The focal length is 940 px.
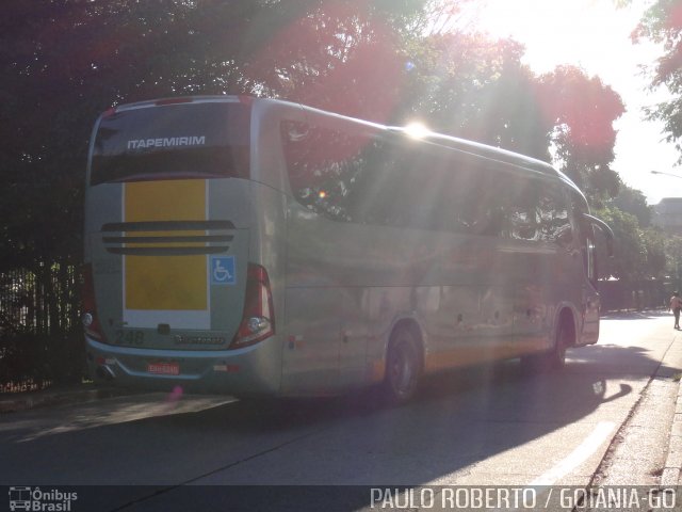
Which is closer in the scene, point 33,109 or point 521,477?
point 521,477

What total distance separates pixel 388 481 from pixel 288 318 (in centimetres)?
267

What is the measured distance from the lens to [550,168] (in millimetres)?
16281

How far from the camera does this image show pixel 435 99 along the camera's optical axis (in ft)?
68.1

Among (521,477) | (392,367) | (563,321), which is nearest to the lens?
(521,477)

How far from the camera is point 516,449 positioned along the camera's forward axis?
868 cm

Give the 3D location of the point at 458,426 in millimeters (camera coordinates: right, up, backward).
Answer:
(1263, -1823, -10125)

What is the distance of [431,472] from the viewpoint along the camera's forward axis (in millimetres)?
7656

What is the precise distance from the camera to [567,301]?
16641 mm

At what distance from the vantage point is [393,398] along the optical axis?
11.4 metres

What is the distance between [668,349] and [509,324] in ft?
31.4

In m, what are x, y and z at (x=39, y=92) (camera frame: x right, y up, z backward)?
(-4.13, 2.24, -12.95)

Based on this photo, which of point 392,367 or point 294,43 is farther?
point 294,43

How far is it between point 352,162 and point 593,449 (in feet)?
13.6

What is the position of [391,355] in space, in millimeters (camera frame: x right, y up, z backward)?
(610, -1202, -11383)

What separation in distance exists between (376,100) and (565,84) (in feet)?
59.2

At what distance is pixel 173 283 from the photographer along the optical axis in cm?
962

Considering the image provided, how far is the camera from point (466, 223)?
1298 cm

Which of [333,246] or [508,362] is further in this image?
[508,362]

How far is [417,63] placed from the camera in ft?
59.3

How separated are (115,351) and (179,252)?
1.35 metres

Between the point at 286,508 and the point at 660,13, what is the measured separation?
13527 millimetres

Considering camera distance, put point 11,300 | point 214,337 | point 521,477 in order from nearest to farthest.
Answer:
point 521,477, point 214,337, point 11,300
